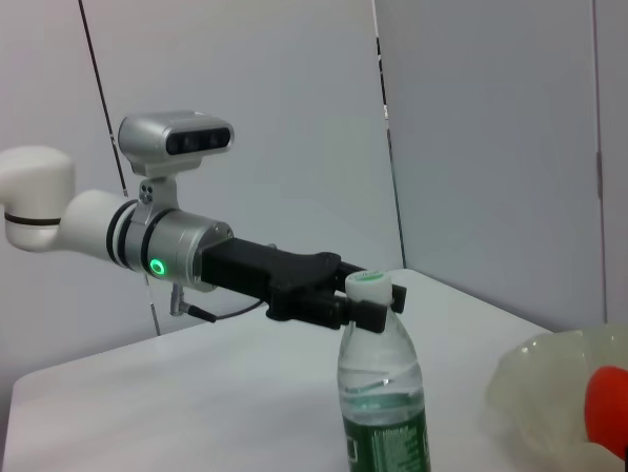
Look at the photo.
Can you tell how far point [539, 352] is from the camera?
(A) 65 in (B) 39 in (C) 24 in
C

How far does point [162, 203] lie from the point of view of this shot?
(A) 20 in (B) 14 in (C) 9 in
A

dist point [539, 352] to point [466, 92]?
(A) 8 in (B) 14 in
B

